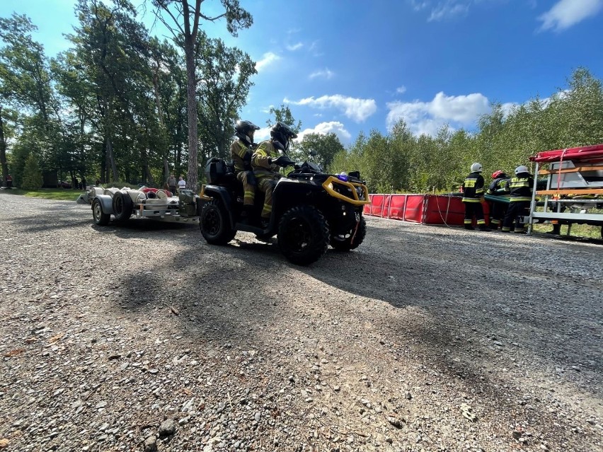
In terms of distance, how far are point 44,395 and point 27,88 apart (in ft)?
152

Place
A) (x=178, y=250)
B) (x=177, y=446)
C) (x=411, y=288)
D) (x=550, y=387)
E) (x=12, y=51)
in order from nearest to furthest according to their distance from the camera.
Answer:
(x=177, y=446), (x=550, y=387), (x=411, y=288), (x=178, y=250), (x=12, y=51)

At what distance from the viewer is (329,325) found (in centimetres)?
213

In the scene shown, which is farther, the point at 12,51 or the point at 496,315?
the point at 12,51

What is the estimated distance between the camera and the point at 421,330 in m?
2.11

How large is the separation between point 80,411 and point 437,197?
1104cm

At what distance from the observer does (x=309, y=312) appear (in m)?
2.35

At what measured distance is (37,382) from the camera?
142 cm

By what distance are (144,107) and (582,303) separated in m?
29.9

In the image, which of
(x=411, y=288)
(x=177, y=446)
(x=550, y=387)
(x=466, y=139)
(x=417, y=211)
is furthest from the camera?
(x=466, y=139)

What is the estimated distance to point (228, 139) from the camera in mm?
33219

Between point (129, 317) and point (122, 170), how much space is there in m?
42.8

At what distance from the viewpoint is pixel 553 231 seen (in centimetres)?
880

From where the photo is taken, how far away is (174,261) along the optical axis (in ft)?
11.8

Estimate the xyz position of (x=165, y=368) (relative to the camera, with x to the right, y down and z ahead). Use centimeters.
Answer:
(-83, 87, 156)

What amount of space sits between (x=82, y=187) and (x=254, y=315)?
51.8 metres

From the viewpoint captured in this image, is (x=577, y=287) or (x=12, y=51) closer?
(x=577, y=287)

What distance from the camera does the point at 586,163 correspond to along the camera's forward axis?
7082mm

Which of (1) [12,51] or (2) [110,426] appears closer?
(2) [110,426]

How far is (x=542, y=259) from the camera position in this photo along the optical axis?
467 cm

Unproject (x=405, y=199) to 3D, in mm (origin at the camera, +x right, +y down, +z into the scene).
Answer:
(4631, -1201, 11383)

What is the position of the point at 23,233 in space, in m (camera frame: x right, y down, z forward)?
(-5.58, 0.16, 5.10)

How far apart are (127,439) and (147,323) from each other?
1.03 m
